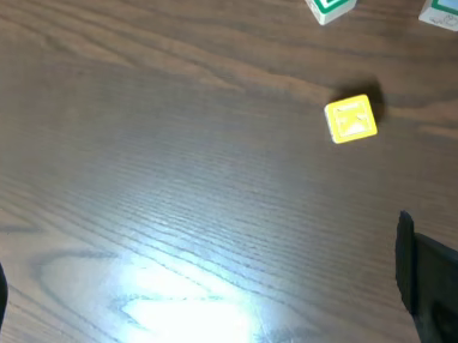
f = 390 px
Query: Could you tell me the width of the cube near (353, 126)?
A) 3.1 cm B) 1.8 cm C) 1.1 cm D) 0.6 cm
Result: A
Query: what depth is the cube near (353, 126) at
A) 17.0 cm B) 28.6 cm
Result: B
